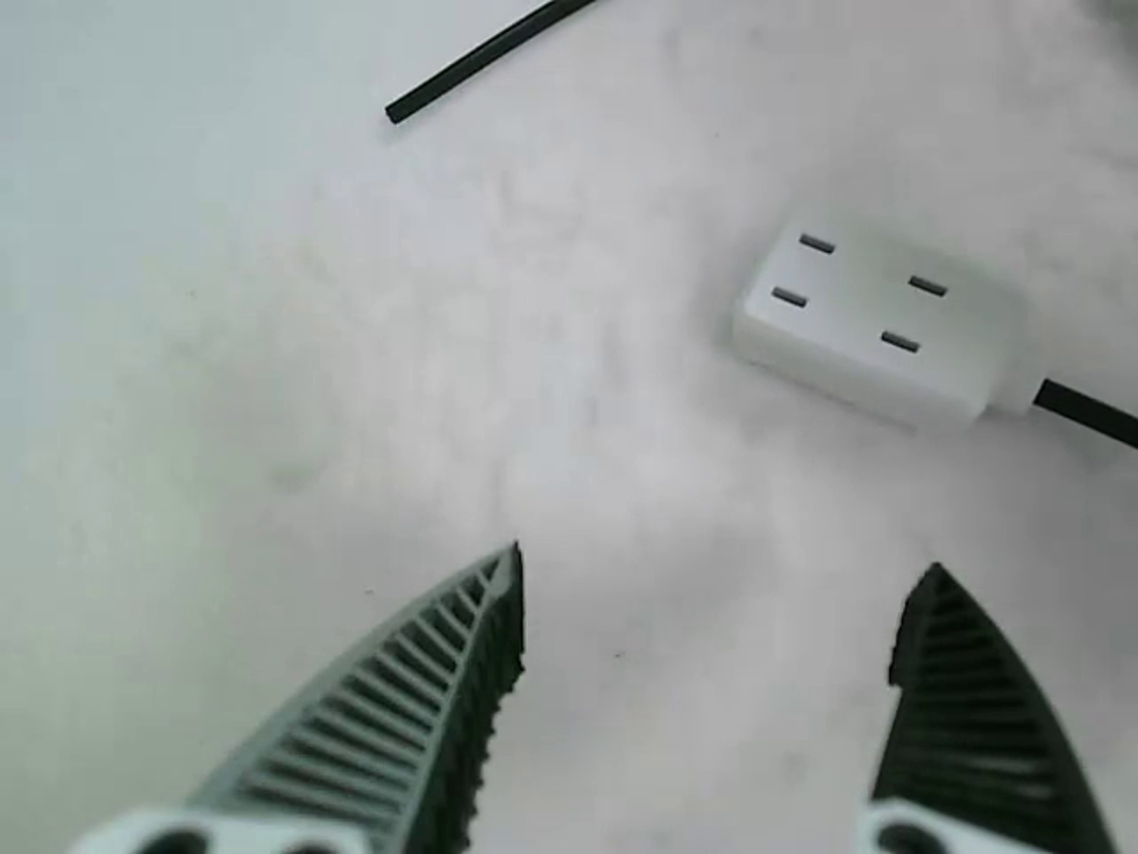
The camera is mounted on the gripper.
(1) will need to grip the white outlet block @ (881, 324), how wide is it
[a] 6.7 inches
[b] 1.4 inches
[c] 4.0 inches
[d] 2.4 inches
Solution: [b]
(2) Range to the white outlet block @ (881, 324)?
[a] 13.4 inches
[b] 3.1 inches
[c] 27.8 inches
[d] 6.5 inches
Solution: [d]
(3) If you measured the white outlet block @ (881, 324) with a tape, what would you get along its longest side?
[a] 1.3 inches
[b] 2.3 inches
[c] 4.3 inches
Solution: [b]
